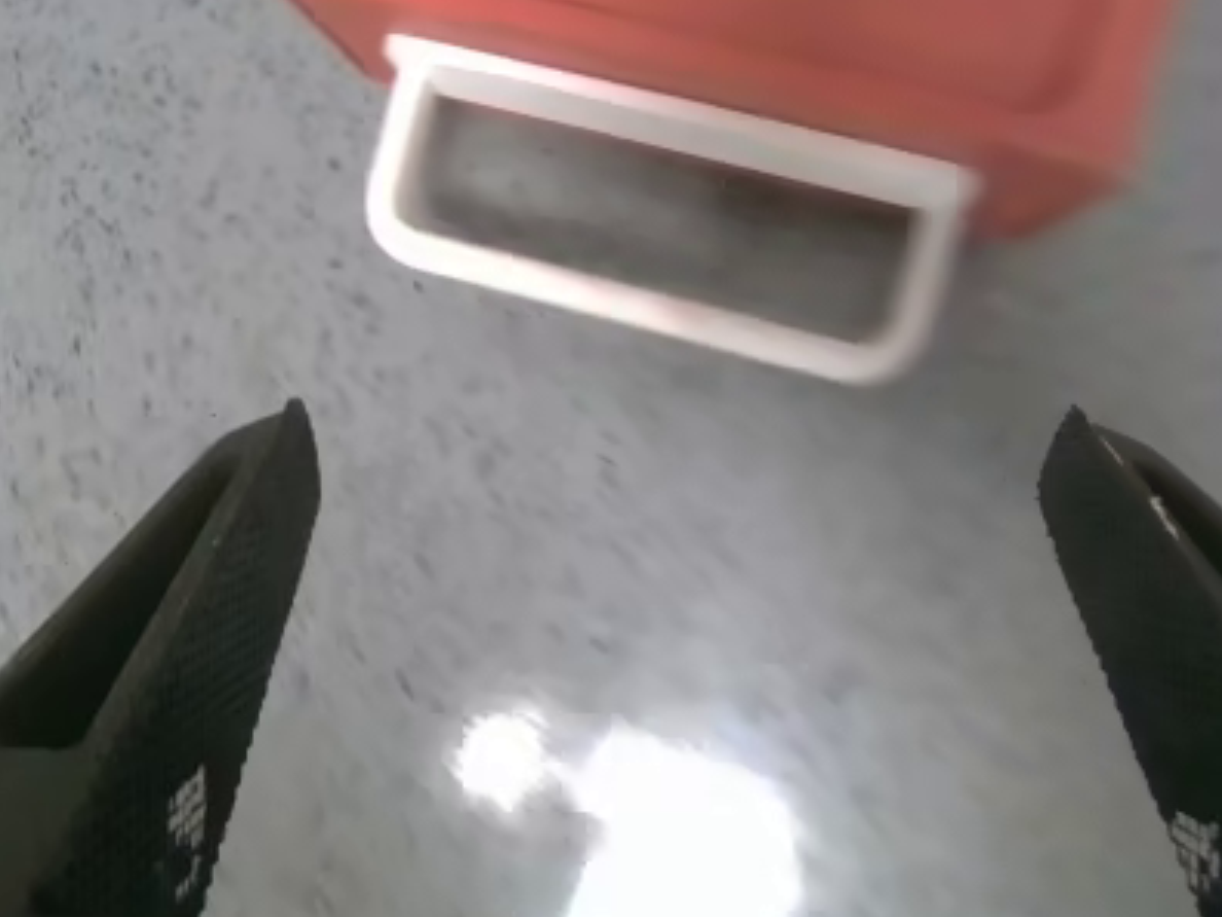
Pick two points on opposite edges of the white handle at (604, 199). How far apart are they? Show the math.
Real size ≈ 14.8 cm
Edge pixels: (380, 143), (943, 284)
Size in pixels = √((943 - 380)² + (284 - 143)²) = 580 px
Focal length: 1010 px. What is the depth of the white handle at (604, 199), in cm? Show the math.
Depth = focal length · real size / size in pixels = 1010 · 14.8 / 580 = 25.8 cm
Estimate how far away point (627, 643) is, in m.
0.303
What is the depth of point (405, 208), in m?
0.268
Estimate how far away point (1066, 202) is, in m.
0.232
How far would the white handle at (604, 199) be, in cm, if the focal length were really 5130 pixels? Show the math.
Depth = focal length · real size / size in pixels = 5130 · 14.8 / 580 = 130.9 cm
